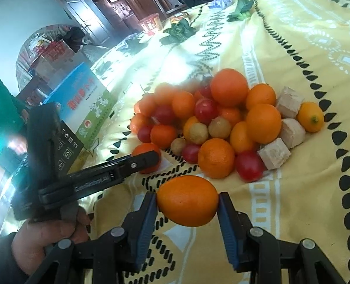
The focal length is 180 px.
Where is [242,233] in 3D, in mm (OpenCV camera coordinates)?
(31, 42, 72)

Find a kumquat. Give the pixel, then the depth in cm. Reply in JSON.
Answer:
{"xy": [310, 117], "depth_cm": 13.9}

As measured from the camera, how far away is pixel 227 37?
40.7 centimetres

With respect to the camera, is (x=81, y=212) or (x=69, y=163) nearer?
(x=81, y=212)

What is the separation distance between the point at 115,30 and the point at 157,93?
2752 mm

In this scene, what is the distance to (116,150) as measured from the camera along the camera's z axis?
291 mm

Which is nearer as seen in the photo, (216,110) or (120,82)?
(216,110)

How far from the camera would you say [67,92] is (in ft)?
1.12

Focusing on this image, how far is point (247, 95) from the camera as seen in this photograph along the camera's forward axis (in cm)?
18.5

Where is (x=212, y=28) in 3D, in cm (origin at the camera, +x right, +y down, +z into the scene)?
(12.3, -40.0, 52.5)

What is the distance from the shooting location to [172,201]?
0.10 metres

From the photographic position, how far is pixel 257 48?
0.974ft

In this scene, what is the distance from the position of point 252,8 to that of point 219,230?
2.299 feet

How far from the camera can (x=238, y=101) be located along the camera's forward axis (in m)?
0.19

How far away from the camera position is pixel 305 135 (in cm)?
15.3

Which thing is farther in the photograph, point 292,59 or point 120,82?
point 120,82

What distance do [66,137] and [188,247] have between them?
0.943 ft

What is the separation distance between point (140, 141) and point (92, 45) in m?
2.27
